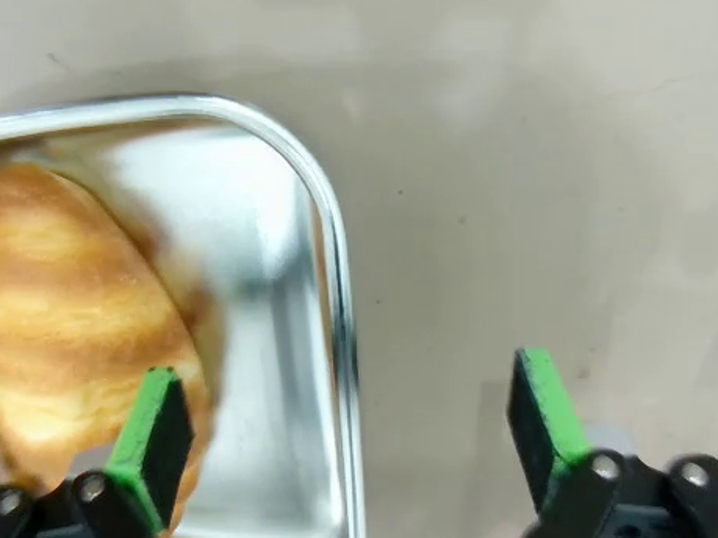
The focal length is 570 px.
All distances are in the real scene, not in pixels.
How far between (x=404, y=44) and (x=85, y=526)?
0.446 ft

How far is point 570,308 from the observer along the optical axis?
0.174 metres

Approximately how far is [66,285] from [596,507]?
5.34 inches

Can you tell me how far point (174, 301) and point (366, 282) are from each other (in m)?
0.062

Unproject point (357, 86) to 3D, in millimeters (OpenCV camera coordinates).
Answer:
(0, -50, 151)

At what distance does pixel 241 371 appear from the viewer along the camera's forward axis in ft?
0.606

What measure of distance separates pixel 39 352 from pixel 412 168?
0.382 feet

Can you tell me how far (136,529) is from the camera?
0.082 metres

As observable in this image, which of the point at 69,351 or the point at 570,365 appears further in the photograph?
the point at 570,365

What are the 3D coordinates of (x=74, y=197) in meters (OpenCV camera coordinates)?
(-0.080, -0.019, 0.146)

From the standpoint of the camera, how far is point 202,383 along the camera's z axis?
0.168m

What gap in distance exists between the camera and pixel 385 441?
19.5cm

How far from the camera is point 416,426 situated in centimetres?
19.2

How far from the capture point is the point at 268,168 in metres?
0.159

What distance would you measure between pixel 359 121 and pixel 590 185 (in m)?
0.071

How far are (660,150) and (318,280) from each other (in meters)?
0.113

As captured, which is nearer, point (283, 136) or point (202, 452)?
point (283, 136)

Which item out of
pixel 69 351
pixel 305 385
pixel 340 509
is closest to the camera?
pixel 69 351

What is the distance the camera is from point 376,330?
0.178 metres

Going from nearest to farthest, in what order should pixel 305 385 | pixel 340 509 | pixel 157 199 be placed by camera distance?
1. pixel 157 199
2. pixel 305 385
3. pixel 340 509

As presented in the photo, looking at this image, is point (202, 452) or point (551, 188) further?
point (202, 452)

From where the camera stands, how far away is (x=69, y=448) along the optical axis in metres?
0.140

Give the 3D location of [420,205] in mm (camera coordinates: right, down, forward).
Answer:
(18, -18, 163)
